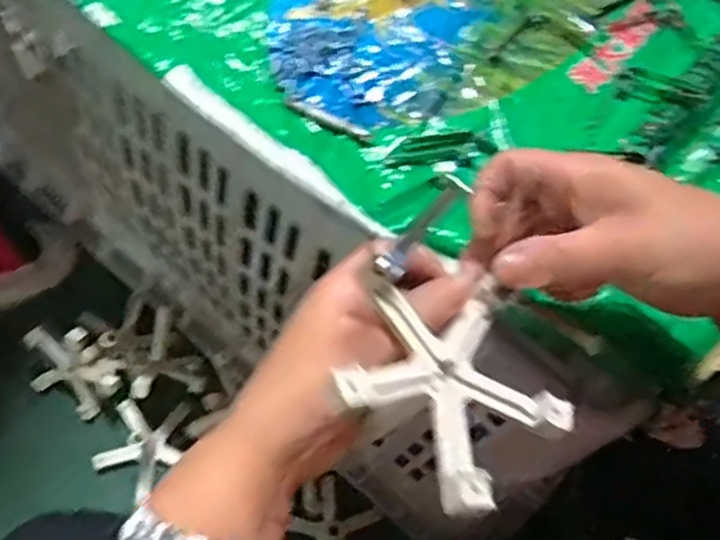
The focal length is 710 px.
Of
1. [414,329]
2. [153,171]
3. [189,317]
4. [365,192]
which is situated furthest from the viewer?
[189,317]

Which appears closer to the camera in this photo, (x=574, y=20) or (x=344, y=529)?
(x=574, y=20)

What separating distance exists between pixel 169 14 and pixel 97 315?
42.8 cm

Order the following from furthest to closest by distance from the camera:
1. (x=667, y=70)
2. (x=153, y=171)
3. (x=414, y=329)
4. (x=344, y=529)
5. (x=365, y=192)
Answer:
(x=344, y=529)
(x=153, y=171)
(x=667, y=70)
(x=365, y=192)
(x=414, y=329)

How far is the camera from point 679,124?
0.47 m

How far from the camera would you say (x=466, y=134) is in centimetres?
46.1

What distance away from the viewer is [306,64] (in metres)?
0.47

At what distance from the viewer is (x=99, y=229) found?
81.5cm

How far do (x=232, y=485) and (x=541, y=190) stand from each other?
18.7cm

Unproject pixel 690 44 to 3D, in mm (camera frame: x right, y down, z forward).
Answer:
(232, -158, 506)

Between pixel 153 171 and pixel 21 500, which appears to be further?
pixel 21 500

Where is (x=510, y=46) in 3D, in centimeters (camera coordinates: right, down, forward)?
(10.4, -15.5, 49.5)

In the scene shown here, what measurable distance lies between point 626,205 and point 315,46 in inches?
10.10

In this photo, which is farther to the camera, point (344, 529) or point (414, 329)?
point (344, 529)

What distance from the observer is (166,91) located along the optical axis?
451 millimetres

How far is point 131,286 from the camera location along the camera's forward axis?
807 millimetres

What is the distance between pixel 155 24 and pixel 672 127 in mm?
349

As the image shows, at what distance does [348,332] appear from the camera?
315mm

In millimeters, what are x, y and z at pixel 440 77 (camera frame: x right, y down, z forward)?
(54, -129, 477)

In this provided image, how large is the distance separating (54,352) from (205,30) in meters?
0.41

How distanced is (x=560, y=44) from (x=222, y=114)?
0.24m

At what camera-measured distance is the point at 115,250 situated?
81.5 centimetres

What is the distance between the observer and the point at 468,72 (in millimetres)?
480
